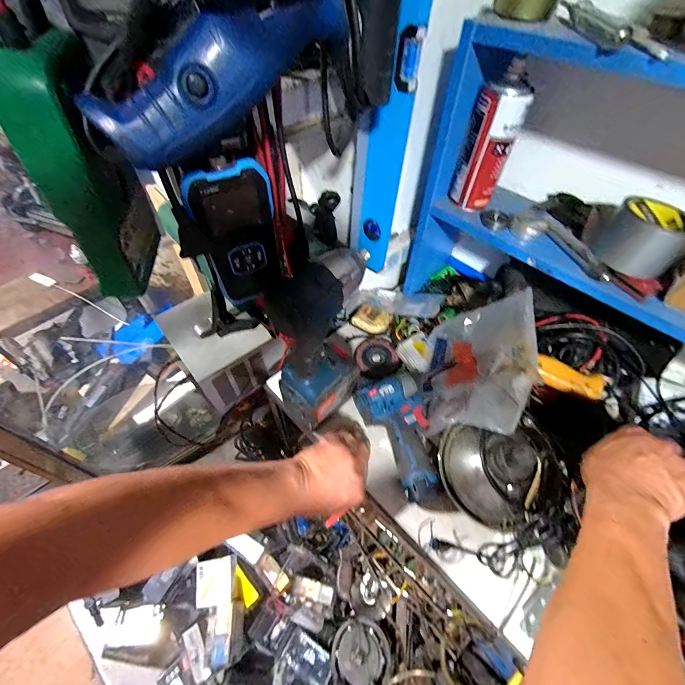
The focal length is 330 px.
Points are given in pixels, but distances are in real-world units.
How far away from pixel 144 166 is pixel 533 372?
49.9cm

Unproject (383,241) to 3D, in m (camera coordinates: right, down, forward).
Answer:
(0.069, -0.170, 0.552)

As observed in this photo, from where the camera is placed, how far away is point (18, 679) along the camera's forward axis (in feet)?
3.277

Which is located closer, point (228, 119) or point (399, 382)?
point (228, 119)

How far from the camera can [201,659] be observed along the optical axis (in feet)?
3.057

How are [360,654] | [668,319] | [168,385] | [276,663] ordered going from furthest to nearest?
[168,385] → [276,663] → [360,654] → [668,319]

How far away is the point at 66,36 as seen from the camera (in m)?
0.207

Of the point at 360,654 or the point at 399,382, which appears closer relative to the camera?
the point at 399,382

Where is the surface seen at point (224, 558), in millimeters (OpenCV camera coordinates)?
(-374, 688, 1042)

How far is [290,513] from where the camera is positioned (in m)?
0.396

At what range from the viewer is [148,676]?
1.005 metres

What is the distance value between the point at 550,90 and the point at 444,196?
0.191 m

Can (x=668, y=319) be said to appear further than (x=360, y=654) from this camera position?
No

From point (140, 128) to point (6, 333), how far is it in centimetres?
198.2

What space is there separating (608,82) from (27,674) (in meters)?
1.996

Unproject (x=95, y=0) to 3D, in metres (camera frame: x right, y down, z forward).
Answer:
(-0.166, -0.229, 0.220)

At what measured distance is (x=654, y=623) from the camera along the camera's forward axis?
0.229m

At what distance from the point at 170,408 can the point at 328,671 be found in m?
1.020

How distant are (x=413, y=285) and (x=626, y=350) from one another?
370mm

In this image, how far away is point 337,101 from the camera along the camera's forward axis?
1.223 ft

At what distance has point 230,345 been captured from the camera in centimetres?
63.9

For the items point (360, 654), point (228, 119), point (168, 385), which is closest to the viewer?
point (228, 119)

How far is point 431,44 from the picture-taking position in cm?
44.1
